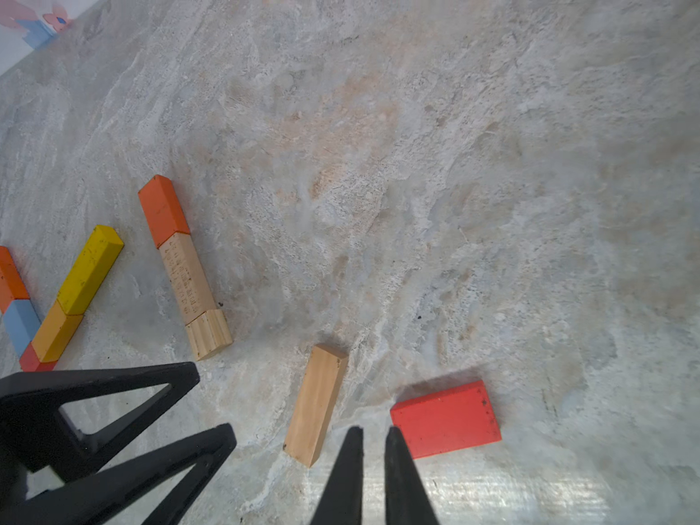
Operator: How broad is the orange block at (159, 202)?
Robot: 3 centimeters
Operator: Find the depth of the orange block at (159, 202).
Robot: Roughly 28 centimeters from the viewpoint.
Operator: Ignore everything else; how wide is the short tan block at (328, 362)?
Robot: Approximately 3 centimeters.
Operator: Please, the length of the short tan block at (328, 362)?
Robot: Estimated 8 centimeters.
Operator: Please, the length of the engraved tan block at (195, 302)?
Robot: That's around 7 centimeters.
